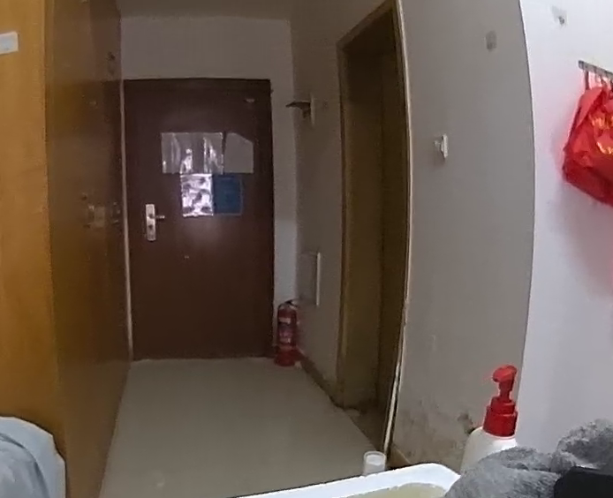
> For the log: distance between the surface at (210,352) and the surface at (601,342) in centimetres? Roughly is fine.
291
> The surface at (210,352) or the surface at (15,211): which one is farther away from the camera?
surface at (210,352)
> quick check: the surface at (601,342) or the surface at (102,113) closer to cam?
surface at (601,342)
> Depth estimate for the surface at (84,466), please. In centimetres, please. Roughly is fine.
151
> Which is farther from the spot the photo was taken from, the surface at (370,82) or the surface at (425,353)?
surface at (370,82)
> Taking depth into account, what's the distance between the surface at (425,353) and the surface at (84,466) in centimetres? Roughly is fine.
131
